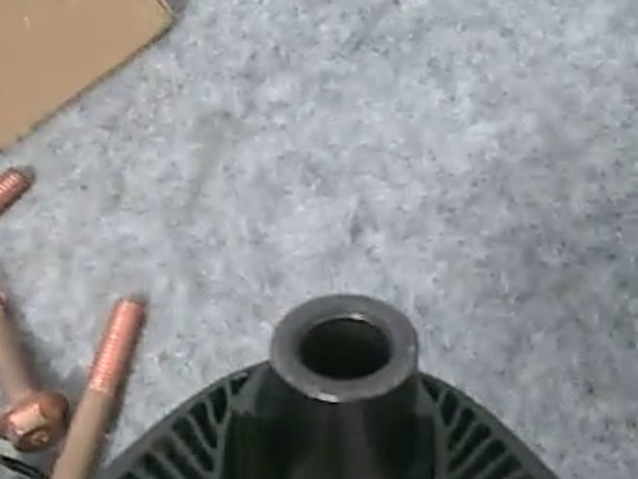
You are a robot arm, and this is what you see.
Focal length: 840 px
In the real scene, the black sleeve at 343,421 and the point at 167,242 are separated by 17.6 cm, point to point.
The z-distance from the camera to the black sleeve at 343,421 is 11.0 cm.
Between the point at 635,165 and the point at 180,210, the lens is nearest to the point at 635,165.
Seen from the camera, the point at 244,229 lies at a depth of 26.9 cm.
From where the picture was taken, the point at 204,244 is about 27.1 cm away.
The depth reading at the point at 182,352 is 25.9 cm.
